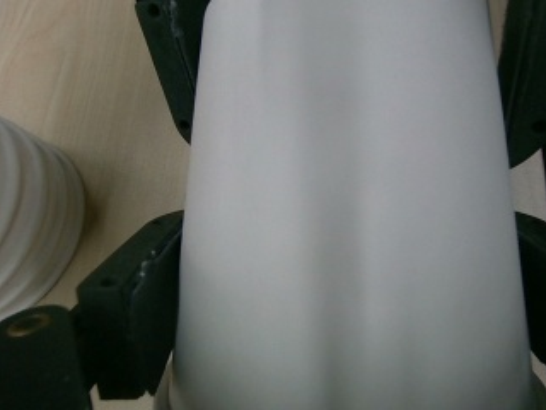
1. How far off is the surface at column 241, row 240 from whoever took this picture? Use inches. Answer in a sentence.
It's roughly 2.3 in from the lens.
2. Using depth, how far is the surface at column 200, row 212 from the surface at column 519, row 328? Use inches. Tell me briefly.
Around 2.3 in, point to point.
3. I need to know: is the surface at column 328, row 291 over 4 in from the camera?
no
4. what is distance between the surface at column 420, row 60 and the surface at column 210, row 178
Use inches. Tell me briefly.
~1.5 in
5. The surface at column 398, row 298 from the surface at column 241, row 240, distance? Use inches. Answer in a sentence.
It comes to 1.0 in.
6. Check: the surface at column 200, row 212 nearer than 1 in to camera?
no
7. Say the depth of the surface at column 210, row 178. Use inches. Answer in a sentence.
I'd say 2.6 in.
